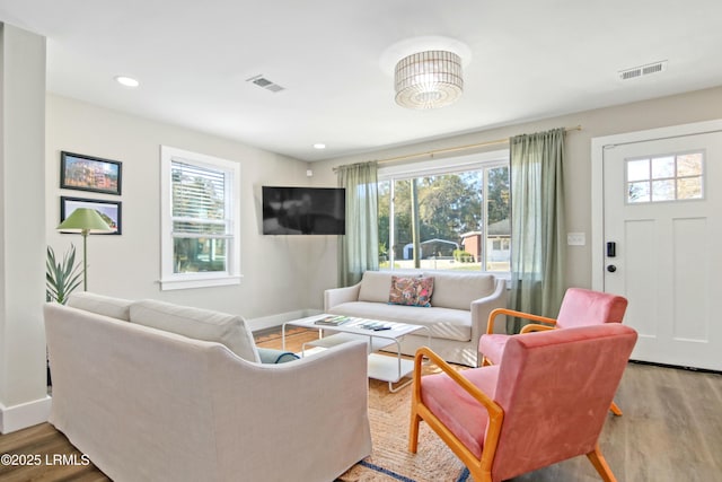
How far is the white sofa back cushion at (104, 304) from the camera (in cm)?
195.4
